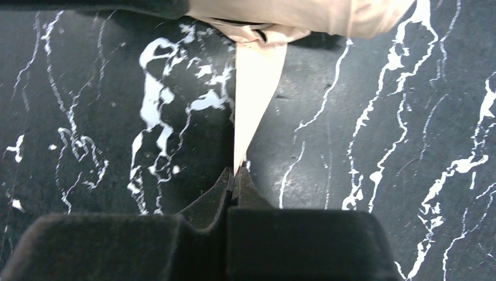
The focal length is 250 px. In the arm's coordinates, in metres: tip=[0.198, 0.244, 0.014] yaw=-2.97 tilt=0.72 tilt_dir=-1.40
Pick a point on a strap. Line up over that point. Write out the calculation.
Strap: at (254, 88)
Going straight down, the gripper lands at: (235, 171)
Offset right in the picture ≈ 0.011 m
Offset up in the picture ≈ 0.049 m
Picture right, in the arm's axes = (cos(yaw), sin(yaw)) = (cos(-2.97), sin(-2.97)) = (-0.985, -0.171)
Picture up, in the arm's axes = (-sin(yaw), cos(yaw)) = (0.171, -0.985)
Move = offset right × picture right + offset up × picture up = 0.011 × (-0.985, -0.171) + 0.049 × (0.171, -0.985) = (-0.002, -0.050) m
Target = tip + move = (0.198, 0.244) + (-0.002, -0.050) = (0.196, 0.194) m
Length of the move = √((-0.002)² + (-0.050)²) = 0.050 m
Lined up to begin with (within 0.02 m)? 0.050 ≥ 0.02, so no
